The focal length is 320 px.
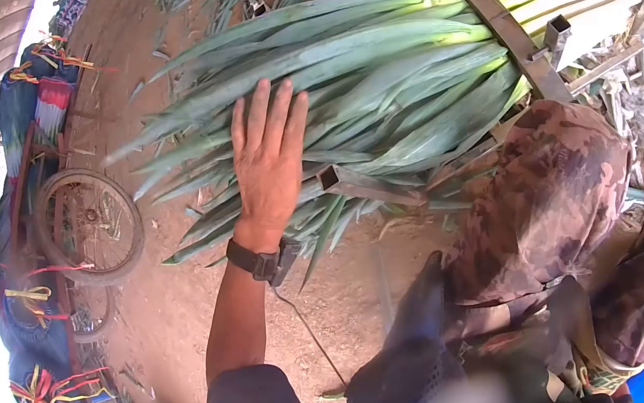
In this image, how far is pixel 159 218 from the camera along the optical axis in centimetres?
146.9

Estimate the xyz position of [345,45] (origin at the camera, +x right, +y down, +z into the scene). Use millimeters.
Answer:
(21, -179, 338)

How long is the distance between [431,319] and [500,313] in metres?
0.130

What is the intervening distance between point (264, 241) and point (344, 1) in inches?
13.36

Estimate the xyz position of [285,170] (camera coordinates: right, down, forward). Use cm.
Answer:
(-4.1, -3.4, 35.3)

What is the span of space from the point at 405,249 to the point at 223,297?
0.535 meters

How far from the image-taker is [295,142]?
0.354 metres

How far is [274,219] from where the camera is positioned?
0.384m

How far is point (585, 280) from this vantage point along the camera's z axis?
0.563 metres

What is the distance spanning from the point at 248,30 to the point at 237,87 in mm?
93

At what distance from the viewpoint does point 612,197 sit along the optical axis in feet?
0.748

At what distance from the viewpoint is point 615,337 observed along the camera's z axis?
254mm

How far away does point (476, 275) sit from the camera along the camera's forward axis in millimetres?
359

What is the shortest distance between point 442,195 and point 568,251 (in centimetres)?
45.9

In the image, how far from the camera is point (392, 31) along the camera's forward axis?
0.338 metres

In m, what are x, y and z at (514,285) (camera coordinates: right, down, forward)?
(0.221, 0.105, 0.318)

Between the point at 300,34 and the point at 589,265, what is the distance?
0.794 metres

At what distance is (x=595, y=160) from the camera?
21.6 centimetres
